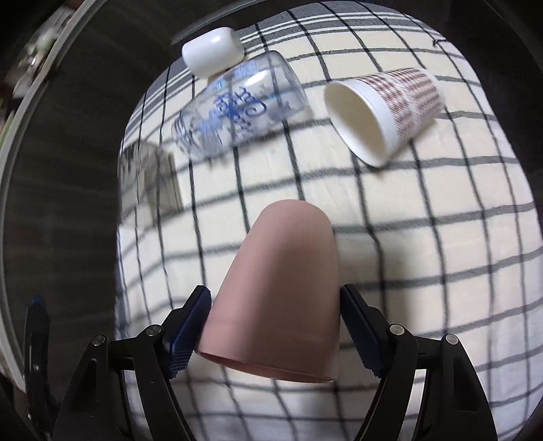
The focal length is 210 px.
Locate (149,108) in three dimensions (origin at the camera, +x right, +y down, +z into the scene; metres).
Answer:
(-0.227, -0.229, 0.279)

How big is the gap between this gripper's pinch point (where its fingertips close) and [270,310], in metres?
0.041

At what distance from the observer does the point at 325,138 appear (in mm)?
177

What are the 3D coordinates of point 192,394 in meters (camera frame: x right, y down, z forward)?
(-0.112, 0.220, 0.208)

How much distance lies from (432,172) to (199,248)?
0.805 ft

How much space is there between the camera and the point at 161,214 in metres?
0.239

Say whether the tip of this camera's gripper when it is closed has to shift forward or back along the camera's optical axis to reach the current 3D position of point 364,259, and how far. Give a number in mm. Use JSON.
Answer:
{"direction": "forward", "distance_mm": 32}

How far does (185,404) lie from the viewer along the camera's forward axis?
0.212m

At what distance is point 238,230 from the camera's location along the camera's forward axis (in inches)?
7.93

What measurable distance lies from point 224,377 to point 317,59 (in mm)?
390

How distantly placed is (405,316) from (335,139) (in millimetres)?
170

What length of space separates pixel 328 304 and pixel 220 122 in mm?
156

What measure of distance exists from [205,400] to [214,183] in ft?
0.908

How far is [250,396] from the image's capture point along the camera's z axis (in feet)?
0.605

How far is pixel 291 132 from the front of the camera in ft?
0.620

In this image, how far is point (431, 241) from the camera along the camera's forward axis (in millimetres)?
141

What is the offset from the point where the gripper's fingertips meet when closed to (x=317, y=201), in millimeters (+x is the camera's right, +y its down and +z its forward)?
(36, -65, 48)

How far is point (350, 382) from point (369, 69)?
32.7cm

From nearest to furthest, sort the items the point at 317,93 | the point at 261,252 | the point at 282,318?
the point at 282,318 < the point at 261,252 < the point at 317,93

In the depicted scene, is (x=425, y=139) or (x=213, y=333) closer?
(x=213, y=333)

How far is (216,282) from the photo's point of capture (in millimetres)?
206

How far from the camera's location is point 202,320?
95 millimetres

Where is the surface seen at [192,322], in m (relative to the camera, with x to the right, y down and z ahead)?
(-0.037, 0.041, 0.085)

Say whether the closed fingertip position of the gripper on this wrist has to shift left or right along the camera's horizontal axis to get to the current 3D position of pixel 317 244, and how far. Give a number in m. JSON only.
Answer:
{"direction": "right", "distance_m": 0.023}

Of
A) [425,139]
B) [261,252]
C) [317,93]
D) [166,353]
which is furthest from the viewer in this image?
[317,93]

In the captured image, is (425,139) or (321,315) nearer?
(321,315)
